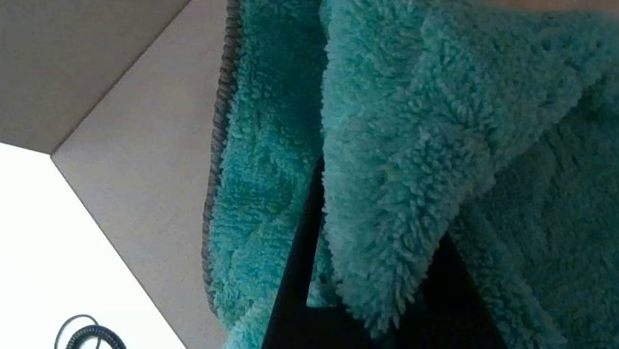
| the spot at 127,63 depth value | 20 cm |
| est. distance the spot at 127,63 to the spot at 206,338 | 11 cm |
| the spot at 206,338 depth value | 18 cm |
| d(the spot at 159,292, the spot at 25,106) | 9 cm |
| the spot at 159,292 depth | 18 cm |
